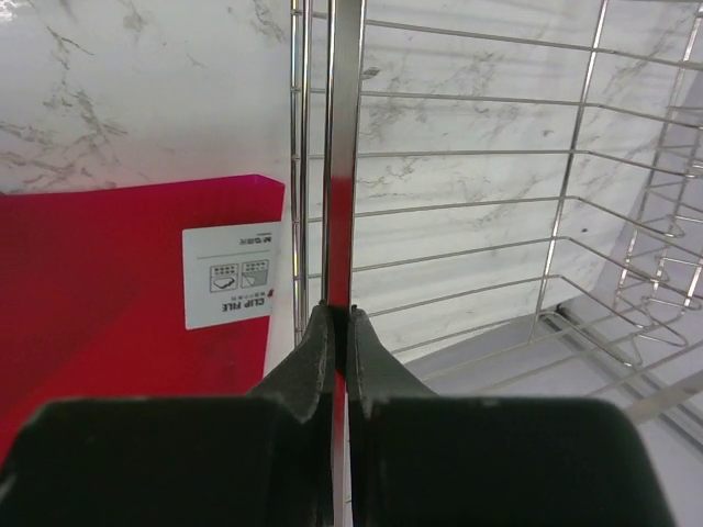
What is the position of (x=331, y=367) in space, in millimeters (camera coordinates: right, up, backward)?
(-4, -23, -97)

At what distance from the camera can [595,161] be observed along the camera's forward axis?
391 mm

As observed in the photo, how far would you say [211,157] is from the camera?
230 millimetres

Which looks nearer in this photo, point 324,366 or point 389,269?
point 324,366

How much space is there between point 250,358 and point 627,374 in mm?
454

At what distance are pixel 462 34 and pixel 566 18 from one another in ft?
0.285

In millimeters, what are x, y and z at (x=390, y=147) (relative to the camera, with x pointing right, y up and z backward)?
(27, 76, -279)

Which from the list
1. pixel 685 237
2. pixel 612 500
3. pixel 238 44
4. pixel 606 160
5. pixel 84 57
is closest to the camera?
pixel 612 500

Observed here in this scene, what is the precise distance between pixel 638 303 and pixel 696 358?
0.075 meters

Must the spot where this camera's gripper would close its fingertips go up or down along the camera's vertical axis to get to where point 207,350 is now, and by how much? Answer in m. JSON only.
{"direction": "down", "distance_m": 0.034}

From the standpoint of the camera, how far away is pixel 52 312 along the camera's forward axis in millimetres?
212

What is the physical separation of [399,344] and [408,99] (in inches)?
8.96

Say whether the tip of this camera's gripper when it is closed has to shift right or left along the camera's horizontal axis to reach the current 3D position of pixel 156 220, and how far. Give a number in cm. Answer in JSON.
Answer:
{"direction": "left", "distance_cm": 9.3}

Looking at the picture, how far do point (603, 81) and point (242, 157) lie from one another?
292 millimetres

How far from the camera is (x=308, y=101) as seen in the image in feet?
0.766

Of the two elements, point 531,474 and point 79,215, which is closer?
point 531,474

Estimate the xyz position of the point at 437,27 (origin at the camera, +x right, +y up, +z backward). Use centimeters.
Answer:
(5.1, 13.7, -24.8)

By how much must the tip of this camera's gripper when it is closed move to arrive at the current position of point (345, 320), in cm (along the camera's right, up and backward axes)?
(0.1, 0.4, 1.6)

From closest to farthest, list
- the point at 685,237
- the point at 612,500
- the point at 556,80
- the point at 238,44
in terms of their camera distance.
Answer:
the point at 612,500, the point at 238,44, the point at 556,80, the point at 685,237

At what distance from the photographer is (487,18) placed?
0.258 m

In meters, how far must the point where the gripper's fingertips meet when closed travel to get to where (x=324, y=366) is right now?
0.052

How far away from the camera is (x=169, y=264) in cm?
22.6

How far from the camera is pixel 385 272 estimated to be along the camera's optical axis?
343 mm

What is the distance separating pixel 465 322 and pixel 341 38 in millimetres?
376

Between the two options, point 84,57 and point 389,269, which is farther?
point 389,269

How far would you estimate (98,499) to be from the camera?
3.0 centimetres

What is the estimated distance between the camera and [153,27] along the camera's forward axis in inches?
7.35
